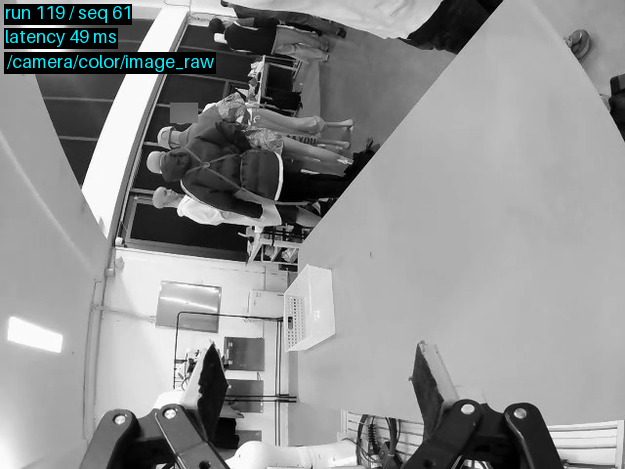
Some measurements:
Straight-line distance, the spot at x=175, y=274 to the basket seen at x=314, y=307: 12 ft.
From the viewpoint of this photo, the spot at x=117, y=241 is 13 ft away.
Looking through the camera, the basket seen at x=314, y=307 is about 3 ft away.
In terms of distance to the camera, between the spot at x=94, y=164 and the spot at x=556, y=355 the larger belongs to the spot at x=94, y=164.
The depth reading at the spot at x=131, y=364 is 12 ft.
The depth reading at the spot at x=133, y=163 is 14 ft.
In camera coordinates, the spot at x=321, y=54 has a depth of 14 ft.
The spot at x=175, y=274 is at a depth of 14 ft.
